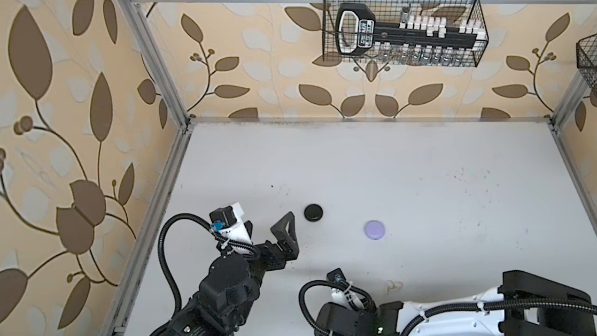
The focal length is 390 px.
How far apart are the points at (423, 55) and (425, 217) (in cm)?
40.6
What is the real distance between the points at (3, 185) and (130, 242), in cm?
41.8
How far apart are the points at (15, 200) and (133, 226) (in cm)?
36.7
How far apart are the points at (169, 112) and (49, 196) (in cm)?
52.9
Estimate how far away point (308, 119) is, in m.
1.239
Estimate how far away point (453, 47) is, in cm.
87.2
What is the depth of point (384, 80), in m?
1.145
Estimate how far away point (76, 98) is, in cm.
79.6
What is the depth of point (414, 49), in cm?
87.8
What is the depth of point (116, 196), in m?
0.930
